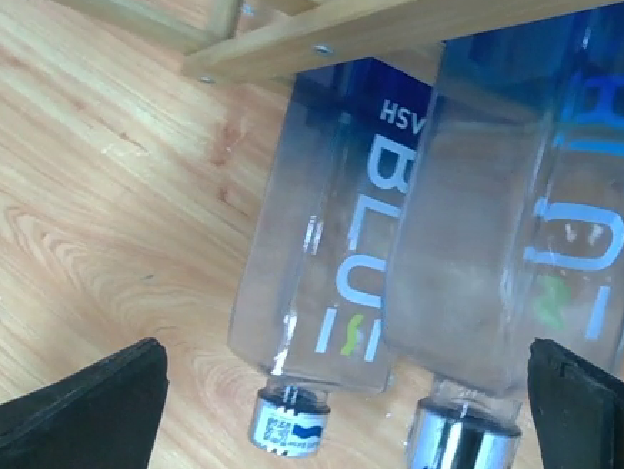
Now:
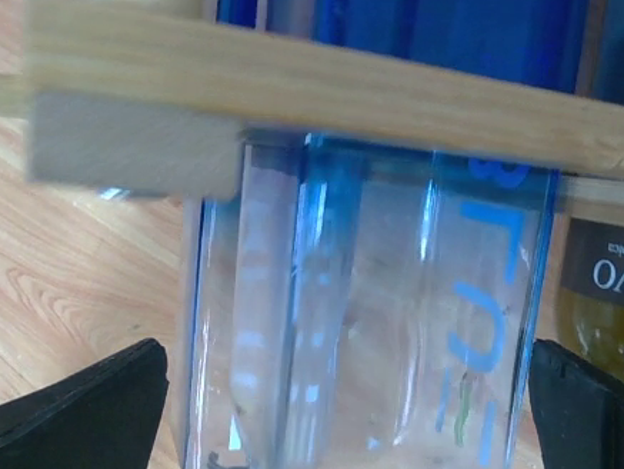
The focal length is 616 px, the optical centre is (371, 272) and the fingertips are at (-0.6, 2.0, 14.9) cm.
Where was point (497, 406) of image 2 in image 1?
[612, 294]
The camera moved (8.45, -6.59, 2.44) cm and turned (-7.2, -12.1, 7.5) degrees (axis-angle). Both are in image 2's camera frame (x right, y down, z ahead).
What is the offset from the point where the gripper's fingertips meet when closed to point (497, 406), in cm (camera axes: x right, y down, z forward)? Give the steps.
Same point in image 1: (612, 294)
Lens distortion: small
With the camera's turn undone = (612, 294) rotated by (7.2, 12.1, -7.5) degrees = (776, 169)
Disparity in x = 776 − 497 = 279 px
Pixels from centre = 776 − 371 = 405 px
Depth = (focal length × move right − pixels from centre × move ahead) ÷ disparity = (616 × 8.45 − 405 × 2.44) ÷ 279 = (5205.2 − 988.2) ÷ 279 = 4217 ÷ 279 = 15.1 cm
Right of the camera = (x − centre x) × depth ÷ focal length = (497 − 371) × 15.1 ÷ 616 = 3.1 cm
Down from the camera = (y − centre y) × depth ÷ focal length = (406 − 272) × 15.1 ÷ 616 = 3.3 cm
From the fingertips = (right, down, depth) − fingertips = (3.1, 3.3, 15.1) − (-0.6, 2.0, 14.9) = (3.7, 1.3, 0.2) cm
Between the fingers? maybe
